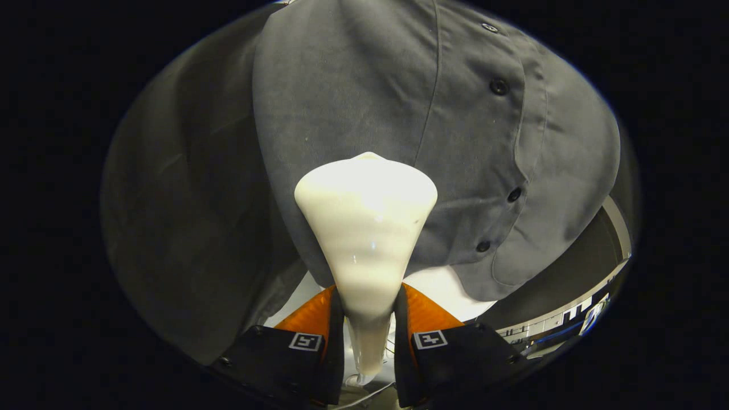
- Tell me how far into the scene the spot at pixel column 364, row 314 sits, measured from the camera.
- The camera is 108 mm from the spot at pixel column 364, row 314.
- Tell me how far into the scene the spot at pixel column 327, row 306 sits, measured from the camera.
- The camera is 101 mm from the spot at pixel column 327, row 306.
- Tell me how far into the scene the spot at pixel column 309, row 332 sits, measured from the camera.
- The camera is 70 mm from the spot at pixel column 309, row 332.
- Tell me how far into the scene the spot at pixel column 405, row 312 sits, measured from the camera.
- The camera is 93 mm from the spot at pixel column 405, row 312.
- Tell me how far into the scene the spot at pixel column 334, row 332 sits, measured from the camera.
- The camera is 72 mm from the spot at pixel column 334, row 332.
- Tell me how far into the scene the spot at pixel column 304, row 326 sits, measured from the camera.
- The camera is 75 mm from the spot at pixel column 304, row 326.
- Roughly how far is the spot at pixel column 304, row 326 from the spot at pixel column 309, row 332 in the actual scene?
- Looks like 7 mm.
